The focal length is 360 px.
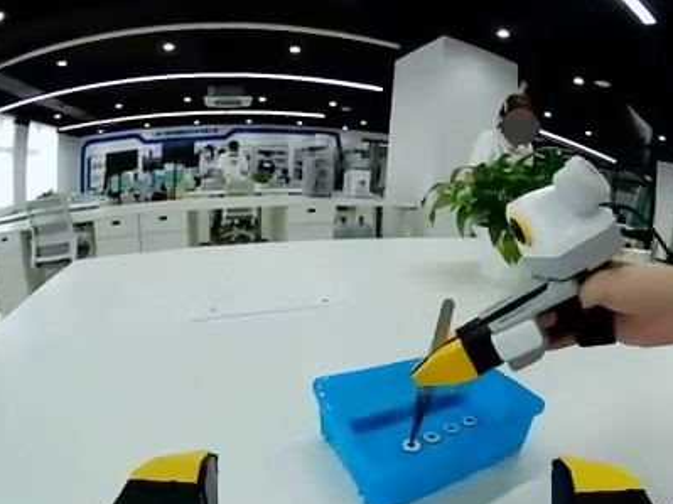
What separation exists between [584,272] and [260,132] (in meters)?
5.458

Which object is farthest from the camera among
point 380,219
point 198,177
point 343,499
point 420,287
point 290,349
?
point 198,177

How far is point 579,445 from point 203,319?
1.758 ft

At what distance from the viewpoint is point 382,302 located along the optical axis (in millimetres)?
629

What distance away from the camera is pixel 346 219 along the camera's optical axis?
379.8 cm

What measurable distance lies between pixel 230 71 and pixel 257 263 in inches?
169.53

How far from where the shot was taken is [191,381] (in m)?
0.362

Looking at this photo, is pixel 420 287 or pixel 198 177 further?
pixel 198 177

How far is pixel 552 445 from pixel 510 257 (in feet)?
1.680

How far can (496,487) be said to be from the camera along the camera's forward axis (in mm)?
210

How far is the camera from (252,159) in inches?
203.51

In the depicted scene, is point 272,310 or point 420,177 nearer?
point 272,310

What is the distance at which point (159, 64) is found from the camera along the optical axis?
3.807m

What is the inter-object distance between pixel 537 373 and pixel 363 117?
5.288m

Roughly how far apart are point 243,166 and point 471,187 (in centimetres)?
478.7

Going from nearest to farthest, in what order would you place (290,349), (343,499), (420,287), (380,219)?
(343,499) < (290,349) < (420,287) < (380,219)

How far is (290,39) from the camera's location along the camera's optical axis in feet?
12.103

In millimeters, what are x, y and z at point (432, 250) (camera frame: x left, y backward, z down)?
(-306, -1105, -7)

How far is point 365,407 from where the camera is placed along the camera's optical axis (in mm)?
301

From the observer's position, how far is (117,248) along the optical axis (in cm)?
228.0

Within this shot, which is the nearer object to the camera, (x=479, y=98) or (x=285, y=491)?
(x=285, y=491)

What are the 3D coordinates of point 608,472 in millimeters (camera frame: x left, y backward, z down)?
(-78, -66, 65)

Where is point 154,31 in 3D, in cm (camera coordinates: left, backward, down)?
(197.3, -282.0, -230.9)
